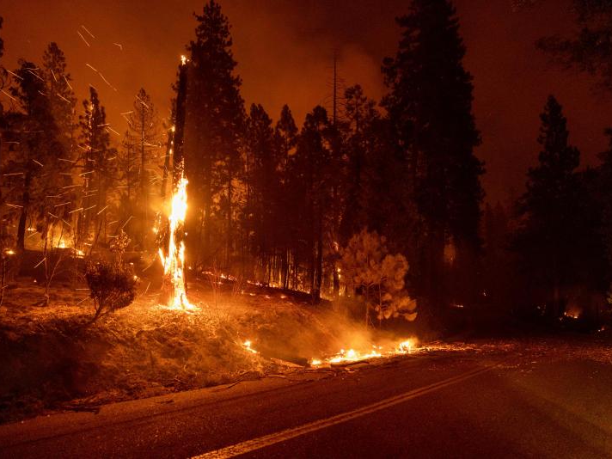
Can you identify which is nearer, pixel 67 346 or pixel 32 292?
pixel 67 346

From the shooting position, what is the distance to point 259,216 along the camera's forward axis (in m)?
44.5

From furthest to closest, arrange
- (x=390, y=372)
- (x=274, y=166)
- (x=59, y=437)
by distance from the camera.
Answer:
(x=274, y=166) → (x=390, y=372) → (x=59, y=437)

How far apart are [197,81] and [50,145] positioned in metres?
10.3

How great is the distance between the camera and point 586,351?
1952 centimetres

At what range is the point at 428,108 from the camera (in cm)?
3270

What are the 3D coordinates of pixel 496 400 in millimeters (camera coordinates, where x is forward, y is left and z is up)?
(9163, -3754, -3362)

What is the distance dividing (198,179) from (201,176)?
1.86ft

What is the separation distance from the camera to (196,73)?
32508 millimetres

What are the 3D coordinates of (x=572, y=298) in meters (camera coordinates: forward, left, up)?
(44.39, -25.54, -6.62)

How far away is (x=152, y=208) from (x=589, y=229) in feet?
134

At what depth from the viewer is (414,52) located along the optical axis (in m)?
33.6

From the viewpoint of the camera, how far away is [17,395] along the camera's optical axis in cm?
811

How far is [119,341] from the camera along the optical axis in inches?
429

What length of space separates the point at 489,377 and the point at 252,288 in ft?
55.1

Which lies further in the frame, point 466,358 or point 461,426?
point 466,358

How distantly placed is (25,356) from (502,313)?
51536 mm

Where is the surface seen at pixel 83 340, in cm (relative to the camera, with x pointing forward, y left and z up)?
(1023, 483, -242)

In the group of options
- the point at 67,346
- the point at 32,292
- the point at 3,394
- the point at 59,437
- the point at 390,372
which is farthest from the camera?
the point at 32,292

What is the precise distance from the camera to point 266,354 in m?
14.8

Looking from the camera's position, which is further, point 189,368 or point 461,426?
point 189,368

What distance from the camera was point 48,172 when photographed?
29.2m

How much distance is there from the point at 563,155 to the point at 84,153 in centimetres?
4287
